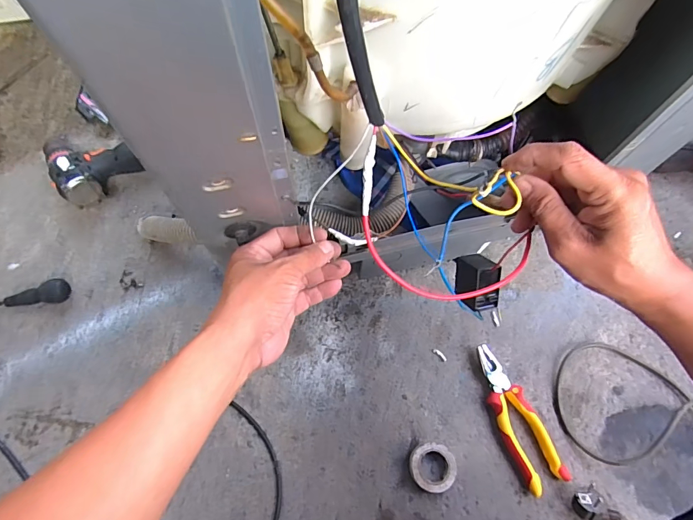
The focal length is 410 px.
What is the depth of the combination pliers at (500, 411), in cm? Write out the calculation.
Opposite edges: (485, 344), (559, 479)
Real size across the line of sight ≈ 21.6 cm
Size in the image = √((559 − 485)² + (479 − 344)²) = 154 px
Distance = focal length × real size / size in the image = 410 × 21.6 / 154 = 57.5 cm
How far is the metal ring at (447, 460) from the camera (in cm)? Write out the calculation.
Opposite edges: (432, 442), (432, 493)
Real size across the line of sight ≈ 7.0 cm
Size in the image = 493 − 442 = 51 px
Distance = focal length × real size / size in the image = 410 × 7.0 / 51 = 56.3 cm
